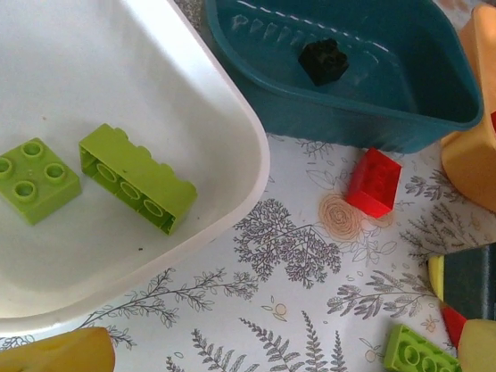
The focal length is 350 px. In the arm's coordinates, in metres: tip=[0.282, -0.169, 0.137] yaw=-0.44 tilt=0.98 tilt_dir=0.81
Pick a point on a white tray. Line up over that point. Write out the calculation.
White tray: at (169, 90)
Spot straight below the gripper: (192, 364)
Gap right in the picture ≈ -0.037 m
Gap up in the picture ≈ 0.166 m
Picture right, in the arm's axes = (cos(yaw), sin(yaw)) = (cos(-0.44), sin(-0.44)) = (0.905, -0.426)
Picture up, in the arm's axes = (-sin(yaw), cos(yaw)) = (0.426, 0.905)
Move = gap right × picture right + gap up × picture up = -0.037 × (0.905, -0.426) + 0.166 × (0.426, 0.905) = (0.037, 0.166) m
New position = tip + move = (0.282, -0.169) + (0.037, 0.166) = (0.319, -0.003) m
Length of the move = √(0.037² + 0.166²) = 0.170 m
Lined up to begin with (within 0.02 m)? 0.170 ≥ 0.02, so no
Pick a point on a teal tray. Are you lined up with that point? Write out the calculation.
Teal tray: at (347, 125)
Spot straight below the gripper: (192, 364)
Gap right in the picture ≈ 0.089 m
Gap up in the picture ≈ 0.163 m
Picture right, in the arm's axes = (cos(yaw), sin(yaw)) = (cos(-0.44), sin(-0.44)) = (0.905, -0.426)
Picture up, in the arm's axes = (-sin(yaw), cos(yaw)) = (0.426, 0.905)
Move = gap right × picture right + gap up × picture up = 0.089 × (0.905, -0.426) + 0.163 × (0.426, 0.905) = (0.150, 0.110) m
New position = tip + move = (0.282, -0.169) + (0.150, 0.110) = (0.432, -0.059) m
Length of the move = √(0.150² + 0.110²) = 0.186 m
Lined up (within 0.02 m)? 0.186 ≥ 0.02, so no
